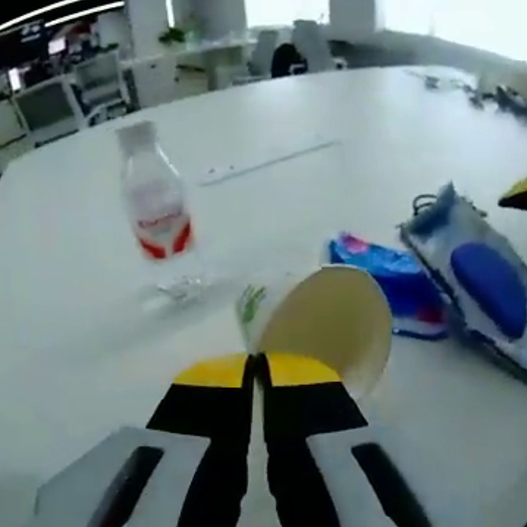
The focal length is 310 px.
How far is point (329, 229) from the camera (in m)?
0.37
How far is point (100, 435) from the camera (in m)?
0.19
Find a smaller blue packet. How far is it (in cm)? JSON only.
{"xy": [392, 278], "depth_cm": 26.5}
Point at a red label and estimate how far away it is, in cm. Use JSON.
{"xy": [166, 241], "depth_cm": 24.7}
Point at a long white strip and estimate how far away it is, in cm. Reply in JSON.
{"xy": [260, 160], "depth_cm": 53.1}
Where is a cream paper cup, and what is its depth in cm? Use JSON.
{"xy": [326, 323], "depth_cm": 12.2}
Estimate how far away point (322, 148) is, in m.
0.55
